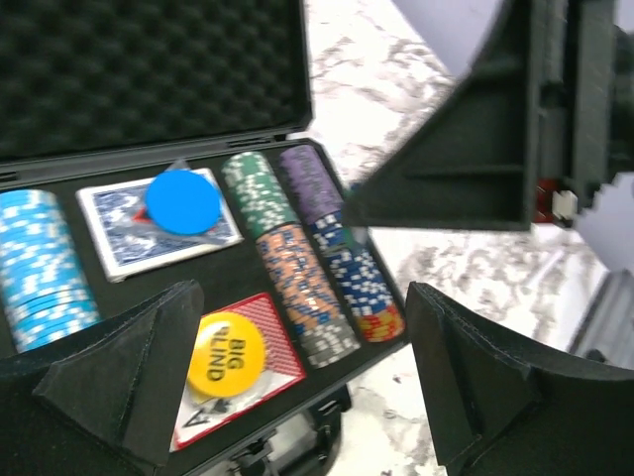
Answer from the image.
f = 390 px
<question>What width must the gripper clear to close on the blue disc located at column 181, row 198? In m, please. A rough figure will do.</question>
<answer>Something like 0.05 m.</answer>
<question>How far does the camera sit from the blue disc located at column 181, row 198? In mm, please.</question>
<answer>Its depth is about 262 mm.</answer>
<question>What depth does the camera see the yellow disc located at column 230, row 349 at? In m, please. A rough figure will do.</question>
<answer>Around 0.23 m.</answer>
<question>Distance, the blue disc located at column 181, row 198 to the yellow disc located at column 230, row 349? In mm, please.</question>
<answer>Estimated: 106 mm.</answer>
